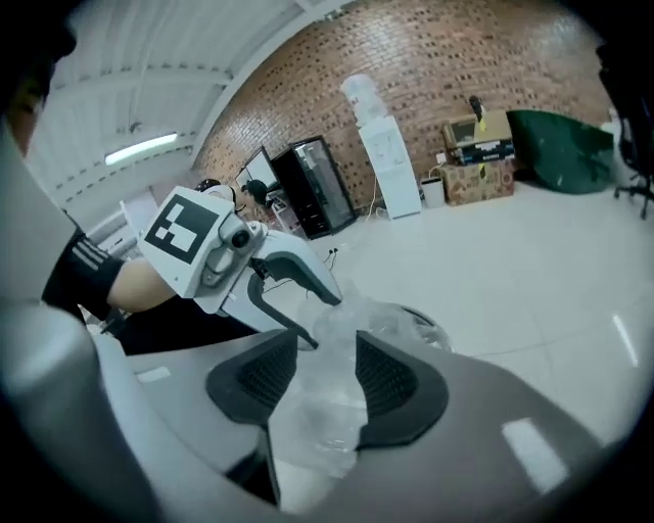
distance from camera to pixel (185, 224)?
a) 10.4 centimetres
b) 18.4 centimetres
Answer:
a) 10.4 centimetres
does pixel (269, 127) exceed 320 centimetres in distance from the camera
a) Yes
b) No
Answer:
b) No
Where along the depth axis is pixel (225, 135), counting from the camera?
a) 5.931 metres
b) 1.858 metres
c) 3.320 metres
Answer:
b) 1.858 metres
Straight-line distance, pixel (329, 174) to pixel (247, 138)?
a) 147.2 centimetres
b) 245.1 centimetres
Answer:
a) 147.2 centimetres
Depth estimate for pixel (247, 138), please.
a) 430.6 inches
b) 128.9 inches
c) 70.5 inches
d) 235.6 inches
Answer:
c) 70.5 inches
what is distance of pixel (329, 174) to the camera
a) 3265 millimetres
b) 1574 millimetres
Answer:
b) 1574 millimetres
